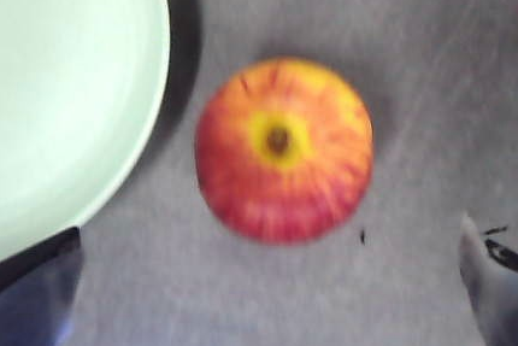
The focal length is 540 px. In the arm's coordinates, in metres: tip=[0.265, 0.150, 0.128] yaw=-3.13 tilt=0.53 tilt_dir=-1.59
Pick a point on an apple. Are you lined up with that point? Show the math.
Apple: pixel (282, 150)
Where the gripper would land: (271, 236)
Offset right in the image: about 0.003 m
Offset up in the image: about 0.031 m
Image right, in the arm's axes = (cos(yaw), sin(yaw)) = (cos(-3.13), sin(-3.13)) = (-1.000, -0.012)
Image up, in the arm's axes = (-sin(yaw), cos(yaw)) = (0.012, -1.000)
Move = offset right * image right + offset up * image up = 0.003 * (-1.000, -0.012) + 0.031 * (0.012, -1.000) = (-0.003, -0.031) m
New position = tip + move = (0.265, 0.150) + (-0.003, -0.031) = (0.262, 0.119) m
Distance to move = sqrt((-0.003)^2 + (-0.031)^2) = 0.031 m
Lined up (within 0.02 m)? 0.031 >= 0.02, so no
